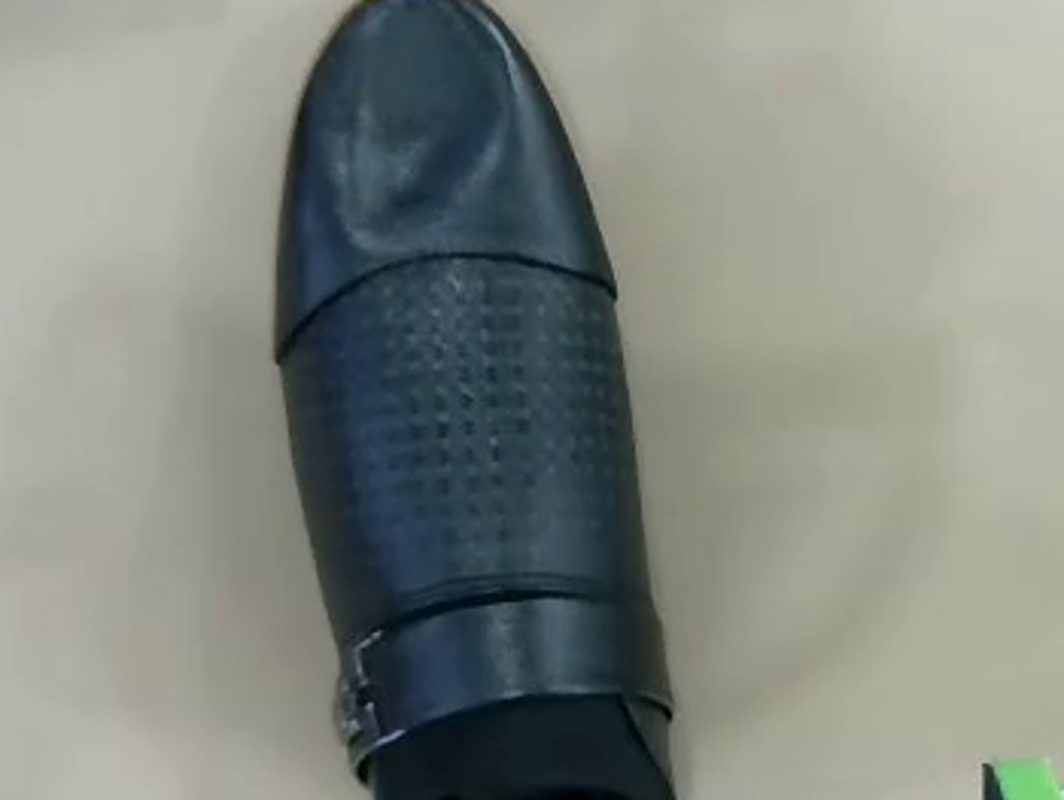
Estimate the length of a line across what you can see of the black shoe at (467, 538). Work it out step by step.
Physical size ≈ 7.4 cm
Endpoints: (318, 559), (640, 515)
Size in pixels = √((640 − 318)² + (559 − 515)²) = 325 px
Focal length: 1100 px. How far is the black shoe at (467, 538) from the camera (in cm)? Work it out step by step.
Depth = focal length × physical size / size in pixels = 1100 × 7.4 / 325 = 25.0 cm
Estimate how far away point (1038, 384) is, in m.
0.303
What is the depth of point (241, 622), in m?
0.302
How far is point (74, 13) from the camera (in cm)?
23.6
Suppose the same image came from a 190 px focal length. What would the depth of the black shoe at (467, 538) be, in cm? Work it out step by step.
Depth = focal length × physical size / size in pixels = 190 × 7.4 / 325 = 4.3 cm
